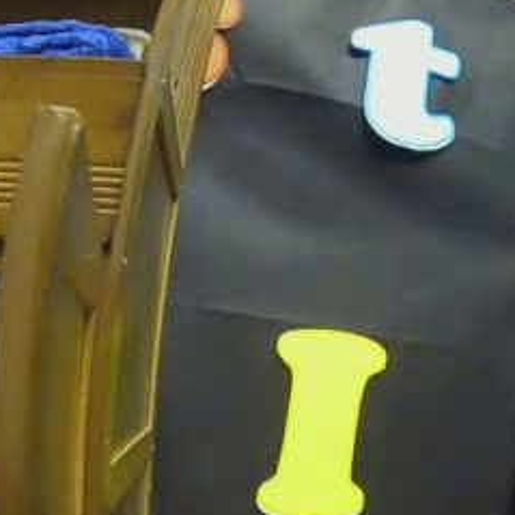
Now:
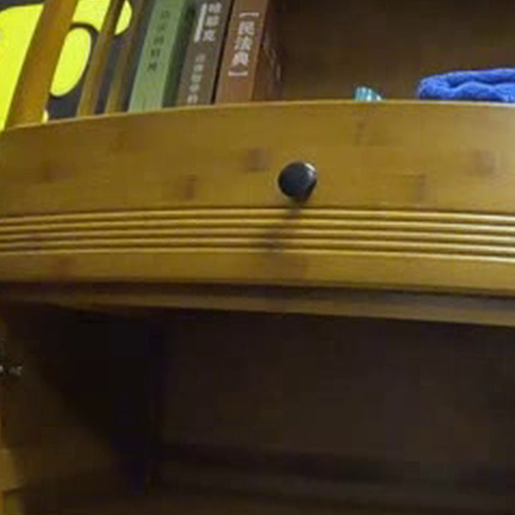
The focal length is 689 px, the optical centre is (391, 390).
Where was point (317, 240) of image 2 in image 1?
out of view
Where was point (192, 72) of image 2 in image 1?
out of view
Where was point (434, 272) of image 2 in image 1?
out of view
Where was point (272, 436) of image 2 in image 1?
out of view
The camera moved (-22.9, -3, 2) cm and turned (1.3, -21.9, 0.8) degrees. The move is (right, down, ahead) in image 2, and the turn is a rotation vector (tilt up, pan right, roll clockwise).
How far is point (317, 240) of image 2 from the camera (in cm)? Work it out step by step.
Same point in image 1: out of view, so can't triangulate
Depth by eye ≈ 43.2 cm
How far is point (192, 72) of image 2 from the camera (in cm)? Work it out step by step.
Same point in image 1: out of view, so can't triangulate
Depth by eye ≈ 66.4 cm
